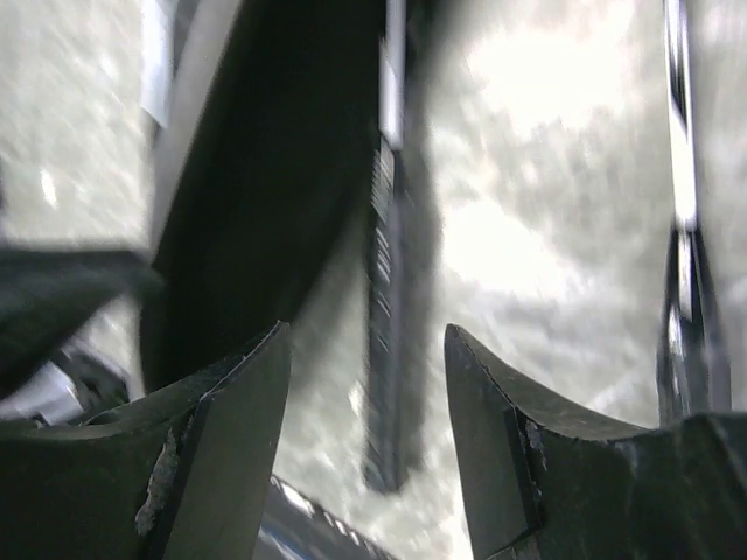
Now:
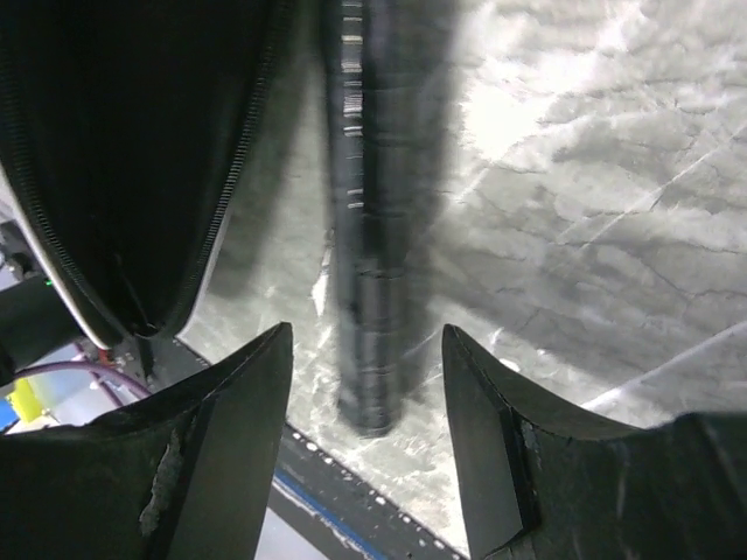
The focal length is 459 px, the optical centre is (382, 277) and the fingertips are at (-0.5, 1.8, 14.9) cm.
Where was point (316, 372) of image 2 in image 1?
[347, 456]
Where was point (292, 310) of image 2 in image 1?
[333, 412]
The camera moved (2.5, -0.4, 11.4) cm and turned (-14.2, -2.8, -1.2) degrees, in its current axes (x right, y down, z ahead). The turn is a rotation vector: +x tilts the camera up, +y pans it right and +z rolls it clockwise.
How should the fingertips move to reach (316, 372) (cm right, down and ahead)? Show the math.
In image 1: (347, 456)
Lens distortion: small
Corrected for the turn = (347, 456) rotated by (14.2, 2.8, 1.2) degrees = (369, 333)
Disparity in x = 369 - 316 = 53 px
Pixels from centre = 369 - 382 = -13 px
Depth = (focal length * move right - pixels from centre * move ahead) / disparity = (459 * 2.5 - (-13) * 11.4) / 53 = (1147.5 - (-148.2)) / 53 = 1295.7 / 53 = 24.4 cm
Right of the camera = (x - centre x) * depth / focal length = (316 - 382) * 24.4 / 459 = -3.5 cm
Down from the camera = (y - centre y) * depth / focal length = (372 - 277) * 24.4 / 459 = 5.1 cm
Offset = (right, down, depth) - fingertips = (-3.5, 5.1, 24.4) - (-0.5, 1.8, 14.9) = (-3.0, 3.3, 9.5) cm
Would closing now pinch that exact spot? no
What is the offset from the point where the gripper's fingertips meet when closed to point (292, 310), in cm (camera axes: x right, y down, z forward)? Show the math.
In image 1: (333, 412)
Lens distortion: small
Corrected for the turn = (333, 412) rotated by (14.2, 2.8, 1.2) degrees = (356, 293)
Disparity in x = 356 - 292 = 64 px
Pixels from centre = 356 - 382 = -26 px
Depth = (focal length * move right - pixels from centre * move ahead) / disparity = (459 * 2.5 - (-26) * 11.4) / 64 = (1147.5 - (-296.4)) / 64 = 1443.9 / 64 = 22.6 cm
Right of the camera = (x - centre x) * depth / focal length = (292 - 382) * 22.6 / 459 = -4.4 cm
Down from the camera = (y - centre y) * depth / focal length = (310 - 277) * 22.6 / 459 = 1.6 cm
Offset = (right, down, depth) - fingertips = (-4.4, 1.6, 22.6) - (-0.5, 1.8, 14.9) = (-3.9, -0.2, 7.7) cm
Would closing now pinch that exact spot? no
